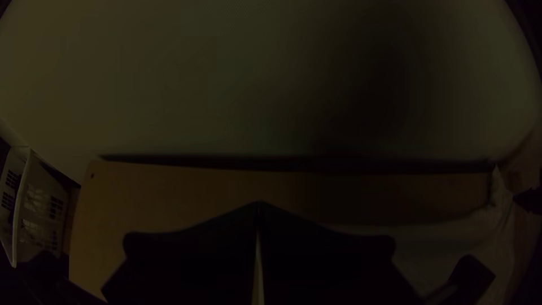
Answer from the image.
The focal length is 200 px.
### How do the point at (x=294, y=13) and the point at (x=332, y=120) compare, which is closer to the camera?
point at (x=294, y=13)

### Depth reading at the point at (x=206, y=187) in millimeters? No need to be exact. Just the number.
206

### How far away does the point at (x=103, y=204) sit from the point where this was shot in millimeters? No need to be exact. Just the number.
195

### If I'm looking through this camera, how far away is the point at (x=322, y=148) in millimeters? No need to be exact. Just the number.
217

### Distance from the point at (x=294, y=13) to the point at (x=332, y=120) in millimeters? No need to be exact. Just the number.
109

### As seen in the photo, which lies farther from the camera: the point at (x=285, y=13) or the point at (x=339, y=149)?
point at (x=339, y=149)

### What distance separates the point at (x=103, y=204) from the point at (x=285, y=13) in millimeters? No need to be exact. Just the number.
291

